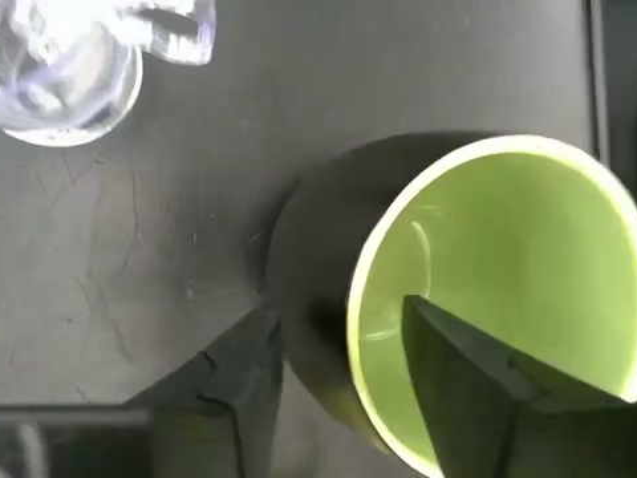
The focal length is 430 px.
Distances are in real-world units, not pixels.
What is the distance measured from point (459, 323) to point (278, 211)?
0.135 m

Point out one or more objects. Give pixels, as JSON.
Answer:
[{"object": "clear cup", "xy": [24, 67]}]

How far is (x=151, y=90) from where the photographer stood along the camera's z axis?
19.1 cm

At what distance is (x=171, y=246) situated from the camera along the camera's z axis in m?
0.198

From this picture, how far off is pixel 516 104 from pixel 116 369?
9.84 inches

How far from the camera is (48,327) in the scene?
0.186 meters

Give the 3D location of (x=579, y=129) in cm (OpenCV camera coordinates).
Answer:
(15.2, -6.4, 25.5)

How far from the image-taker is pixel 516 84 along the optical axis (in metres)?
0.241

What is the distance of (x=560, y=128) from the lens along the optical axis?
25.1cm

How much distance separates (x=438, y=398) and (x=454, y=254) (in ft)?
0.286

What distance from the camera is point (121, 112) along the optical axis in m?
0.182

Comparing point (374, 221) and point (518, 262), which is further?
point (518, 262)

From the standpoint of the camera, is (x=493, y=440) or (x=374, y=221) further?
(x=374, y=221)

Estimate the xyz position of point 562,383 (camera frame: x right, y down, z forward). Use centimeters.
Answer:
(3.6, 2.1, 6.4)

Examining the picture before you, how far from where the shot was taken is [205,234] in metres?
0.201

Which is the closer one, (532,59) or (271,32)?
(271,32)

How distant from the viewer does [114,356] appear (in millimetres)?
194

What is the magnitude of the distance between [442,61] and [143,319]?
19.9 cm
